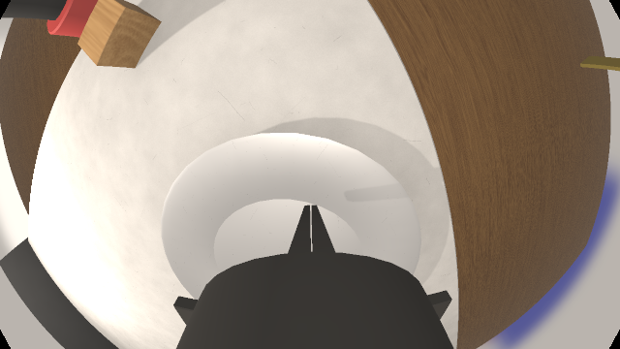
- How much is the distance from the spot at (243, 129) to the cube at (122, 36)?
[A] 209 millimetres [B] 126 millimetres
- B
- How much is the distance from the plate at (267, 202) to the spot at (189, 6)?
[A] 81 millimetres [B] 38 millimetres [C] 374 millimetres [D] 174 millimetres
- D
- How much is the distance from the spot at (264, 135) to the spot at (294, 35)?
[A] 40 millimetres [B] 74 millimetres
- B
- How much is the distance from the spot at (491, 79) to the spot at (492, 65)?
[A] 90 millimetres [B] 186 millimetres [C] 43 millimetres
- A
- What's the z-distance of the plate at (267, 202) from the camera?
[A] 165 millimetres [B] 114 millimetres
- A
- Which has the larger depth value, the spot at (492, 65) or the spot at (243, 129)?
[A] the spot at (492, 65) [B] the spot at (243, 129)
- A
